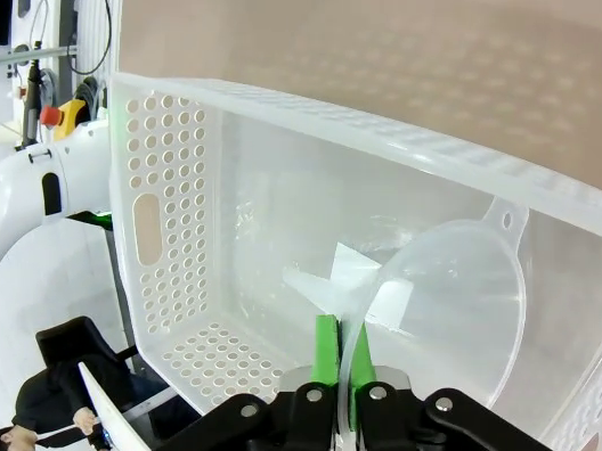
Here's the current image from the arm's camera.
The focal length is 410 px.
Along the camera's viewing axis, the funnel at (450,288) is 18.6 centimeters out.
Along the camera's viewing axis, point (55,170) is 47.6 centimeters out.
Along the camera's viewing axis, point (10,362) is 233.6 centimeters out.
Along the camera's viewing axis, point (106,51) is 63.7 centimeters out.
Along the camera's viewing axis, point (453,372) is 19.4 centimeters out.
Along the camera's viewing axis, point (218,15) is 24.6 centimeters out.
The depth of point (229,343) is 31.4 centimeters.
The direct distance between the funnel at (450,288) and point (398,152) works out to 9.9 centimeters.
